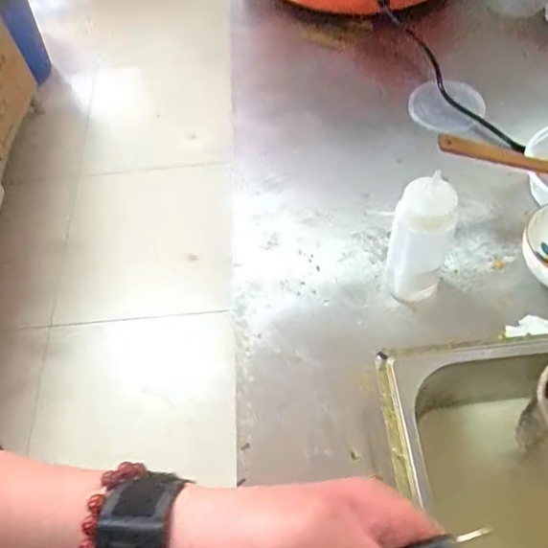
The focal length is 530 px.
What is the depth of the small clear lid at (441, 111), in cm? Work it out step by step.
Opposite edges: (407, 106), (485, 106)
True size ≈ 12.9 cm
Apparent size = 485 − 407 = 78 px
Distance = focal length × true size ÷ apparent size = 530 × 12.9 ÷ 78 = 87.7 cm
